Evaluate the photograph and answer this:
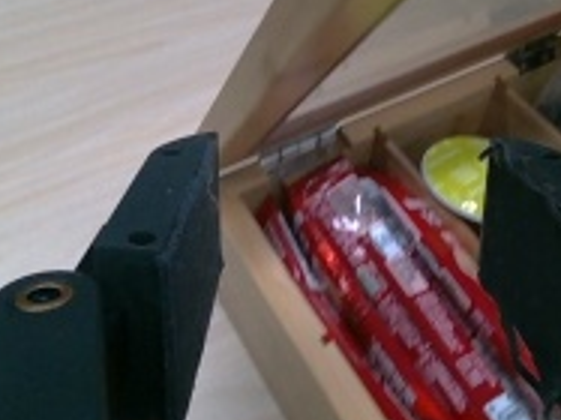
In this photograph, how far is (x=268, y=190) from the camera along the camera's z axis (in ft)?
0.86

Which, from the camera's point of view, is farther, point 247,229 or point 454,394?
point 247,229

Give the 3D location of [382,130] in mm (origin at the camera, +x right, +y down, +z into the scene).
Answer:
(44, -34, 276)

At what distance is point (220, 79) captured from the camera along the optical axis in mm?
398

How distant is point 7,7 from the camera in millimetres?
434

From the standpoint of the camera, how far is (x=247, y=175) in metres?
0.26

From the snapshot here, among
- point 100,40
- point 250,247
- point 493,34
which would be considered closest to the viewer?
point 250,247

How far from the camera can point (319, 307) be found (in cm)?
23.6

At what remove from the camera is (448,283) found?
0.23 meters

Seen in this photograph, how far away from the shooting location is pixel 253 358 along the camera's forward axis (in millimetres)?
290

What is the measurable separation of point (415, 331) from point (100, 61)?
27.2cm

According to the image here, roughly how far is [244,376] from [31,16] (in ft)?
0.94

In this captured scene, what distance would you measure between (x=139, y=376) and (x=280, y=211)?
18.3 centimetres

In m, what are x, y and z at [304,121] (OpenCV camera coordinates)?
(0.010, -0.035, 0.258)

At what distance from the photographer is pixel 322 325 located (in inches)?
8.99

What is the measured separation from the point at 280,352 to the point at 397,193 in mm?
75

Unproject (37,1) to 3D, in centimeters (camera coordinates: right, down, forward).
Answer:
(-16.6, -14.3, 44.0)

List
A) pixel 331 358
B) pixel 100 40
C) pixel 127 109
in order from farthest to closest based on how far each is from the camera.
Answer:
pixel 100 40 → pixel 127 109 → pixel 331 358

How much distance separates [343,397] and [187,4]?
31.7cm

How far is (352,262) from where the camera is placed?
0.25 meters

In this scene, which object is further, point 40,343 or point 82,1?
point 82,1

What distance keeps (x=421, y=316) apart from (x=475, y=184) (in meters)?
0.06

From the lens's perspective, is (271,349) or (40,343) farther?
(271,349)
